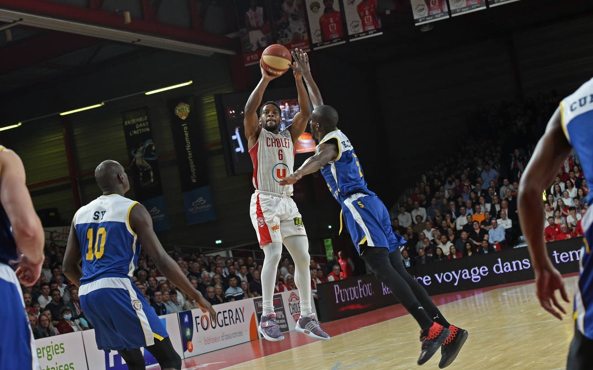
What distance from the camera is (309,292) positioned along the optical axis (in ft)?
20.6

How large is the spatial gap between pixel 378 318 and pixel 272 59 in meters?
8.22

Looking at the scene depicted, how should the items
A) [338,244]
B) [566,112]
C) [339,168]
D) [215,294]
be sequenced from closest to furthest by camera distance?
[566,112]
[339,168]
[215,294]
[338,244]

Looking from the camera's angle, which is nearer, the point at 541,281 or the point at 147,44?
the point at 541,281

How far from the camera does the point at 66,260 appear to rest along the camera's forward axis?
15.5 ft

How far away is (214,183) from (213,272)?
6.15 metres

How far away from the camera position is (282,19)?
1655 centimetres

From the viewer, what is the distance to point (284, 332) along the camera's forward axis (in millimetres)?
12883

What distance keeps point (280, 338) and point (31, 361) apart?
11.7ft

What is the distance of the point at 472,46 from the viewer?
24906mm

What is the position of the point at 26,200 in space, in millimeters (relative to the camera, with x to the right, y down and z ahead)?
(-1080, 60, 2461)

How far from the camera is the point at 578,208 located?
15547 mm

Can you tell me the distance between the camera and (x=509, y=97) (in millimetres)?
24203

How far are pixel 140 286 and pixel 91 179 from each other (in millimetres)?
11121

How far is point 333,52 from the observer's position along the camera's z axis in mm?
22703

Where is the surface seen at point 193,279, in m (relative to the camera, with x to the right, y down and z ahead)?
(-2.33, 2.14, 13.91)

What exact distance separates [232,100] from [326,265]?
5531mm

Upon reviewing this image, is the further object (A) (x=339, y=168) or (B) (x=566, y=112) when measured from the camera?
(A) (x=339, y=168)

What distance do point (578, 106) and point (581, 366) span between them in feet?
3.01

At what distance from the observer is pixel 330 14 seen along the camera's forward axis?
15.6m

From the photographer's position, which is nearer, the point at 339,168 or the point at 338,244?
the point at 339,168

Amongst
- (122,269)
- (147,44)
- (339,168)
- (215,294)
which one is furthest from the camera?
(147,44)

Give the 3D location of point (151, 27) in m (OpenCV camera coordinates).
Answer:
(-3.73, -4.06, 15.88)
